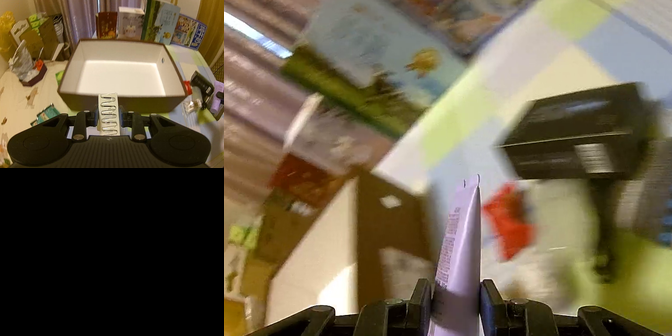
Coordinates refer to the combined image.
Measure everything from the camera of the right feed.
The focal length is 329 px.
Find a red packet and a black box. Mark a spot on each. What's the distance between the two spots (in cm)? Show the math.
Red packet: at (510, 223), depth ≈ 31.6 cm
Black box: at (583, 138), depth ≈ 23.5 cm
Offset in the image plane ≈ 8.2 cm
Depth offset = 31.6 − 23.5 = 8.1 cm
Straight-line distance = √(offset in the image plane² + depth offset²) = √(8.2² + 8.1²) = 11.5 cm
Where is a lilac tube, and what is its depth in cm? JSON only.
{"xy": [461, 256], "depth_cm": 12.8}
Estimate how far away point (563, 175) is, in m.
0.279
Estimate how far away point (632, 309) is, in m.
0.218
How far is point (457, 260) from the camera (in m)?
0.128
